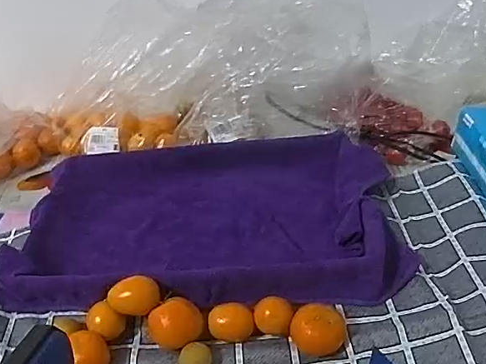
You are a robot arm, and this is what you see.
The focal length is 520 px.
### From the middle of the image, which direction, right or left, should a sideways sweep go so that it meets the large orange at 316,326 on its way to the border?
right

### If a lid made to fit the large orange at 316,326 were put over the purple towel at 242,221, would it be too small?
yes

